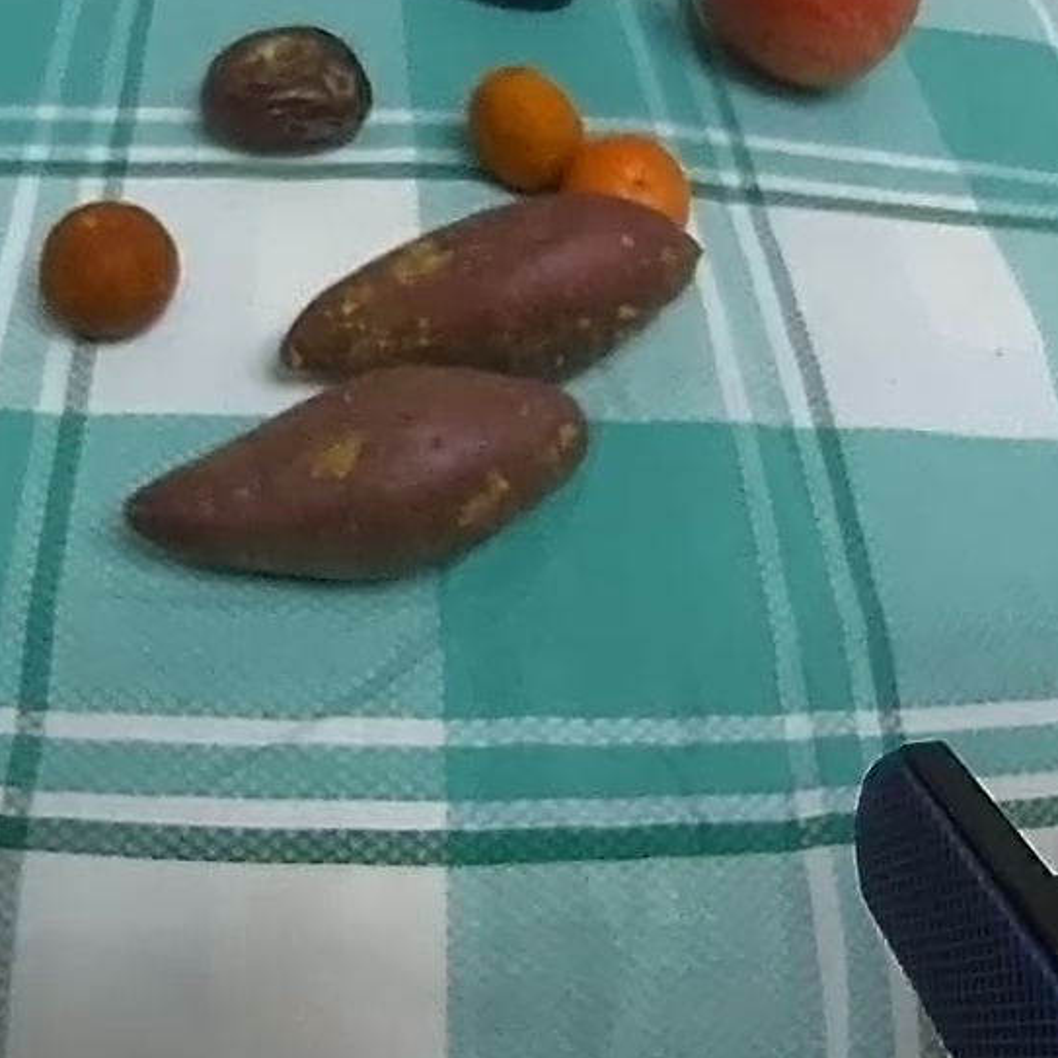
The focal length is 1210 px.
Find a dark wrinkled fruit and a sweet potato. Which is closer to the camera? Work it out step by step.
Dark wrinkled fruit: at (277, 86), depth: about 30.5 cm
Sweet potato: at (386, 474), depth: about 22.0 cm
Compare the depths: 22.0 < 30.5
Closer to the camera: sweet potato
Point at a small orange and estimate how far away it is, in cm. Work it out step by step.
Pixel: (527, 131)
Endpoints: (477, 83), (564, 170)
Size in the image = sqrt((564 - 477)^2 + (170 - 83)^2) = 123 px
Physical size: about 3.1 cm
Distance = focal length * physical size / size in the image = 1210 * 3.1 / 123 = 30.5 cm
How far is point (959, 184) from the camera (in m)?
0.33
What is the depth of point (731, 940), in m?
0.20
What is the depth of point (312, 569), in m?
0.23
